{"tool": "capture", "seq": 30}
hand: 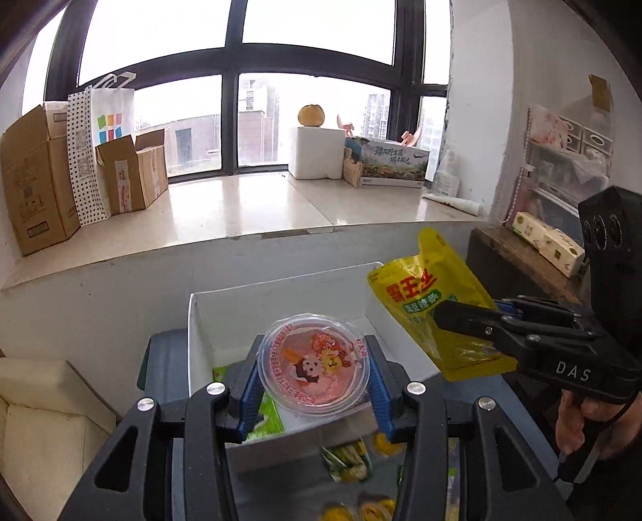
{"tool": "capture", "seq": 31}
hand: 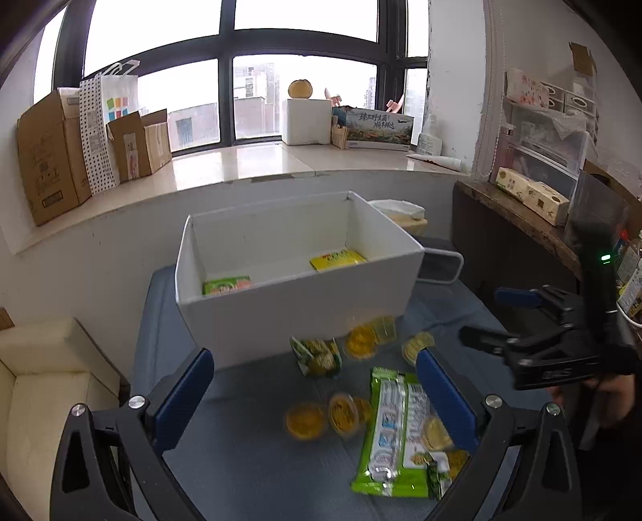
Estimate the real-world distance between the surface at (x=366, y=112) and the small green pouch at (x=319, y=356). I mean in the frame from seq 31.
Estimated: 815 millimetres.
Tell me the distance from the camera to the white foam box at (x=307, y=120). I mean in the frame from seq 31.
It's roughly 733 millimetres from the lens.
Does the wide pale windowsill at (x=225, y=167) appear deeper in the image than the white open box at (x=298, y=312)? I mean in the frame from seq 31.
Yes.
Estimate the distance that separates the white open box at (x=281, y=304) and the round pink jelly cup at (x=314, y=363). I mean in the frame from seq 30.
Around 260 millimetres.
